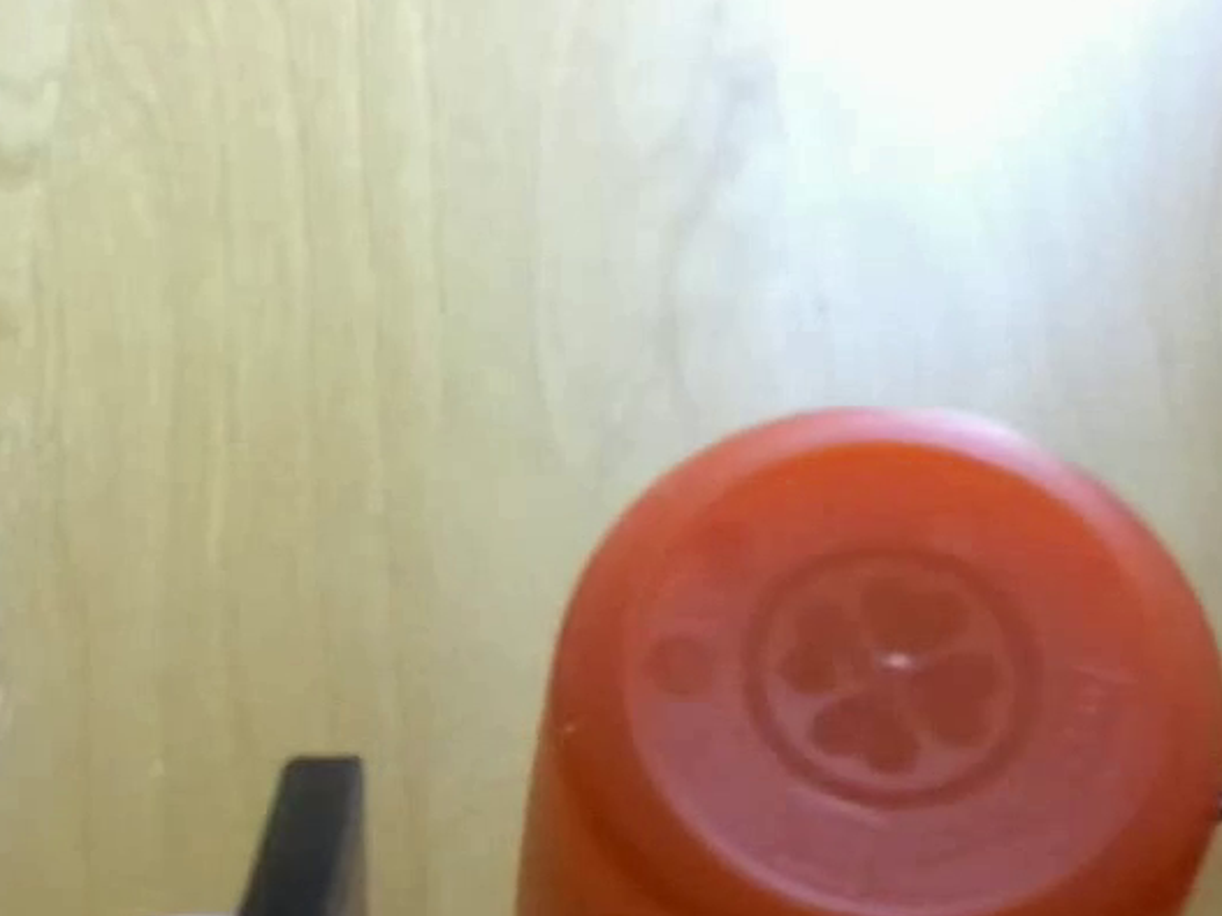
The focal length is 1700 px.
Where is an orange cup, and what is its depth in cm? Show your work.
Location: (886, 724)
Edges: (536, 753), (1191, 881)
Size in the image = √((1191 - 536)² + (881 - 753)²) = 667 px
Real size ≈ 5.3 cm
Depth = focal length · real size / size in the image = 1700 · 5.3 / 667 = 13.5 cm
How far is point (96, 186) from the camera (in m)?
0.319
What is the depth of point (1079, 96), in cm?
31.1
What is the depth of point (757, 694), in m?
0.138
